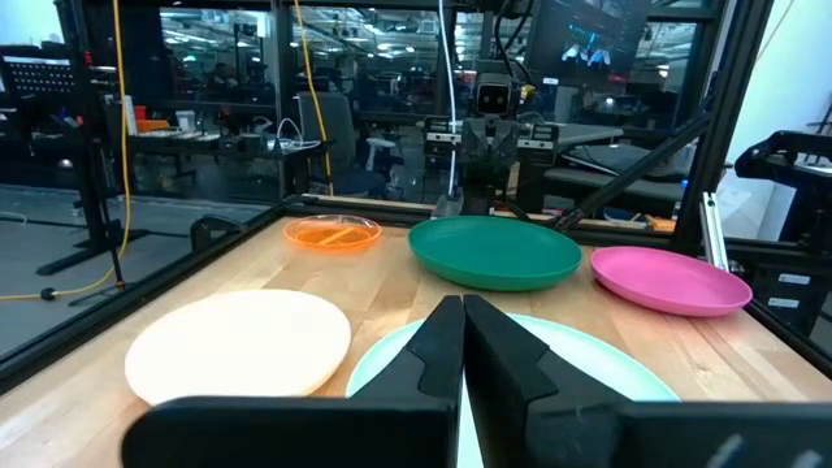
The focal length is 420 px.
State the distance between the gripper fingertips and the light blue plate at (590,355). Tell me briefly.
The fingertips are 35.9cm from the light blue plate.

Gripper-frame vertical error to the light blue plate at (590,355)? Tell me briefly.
Move the gripper 19.6cm down.

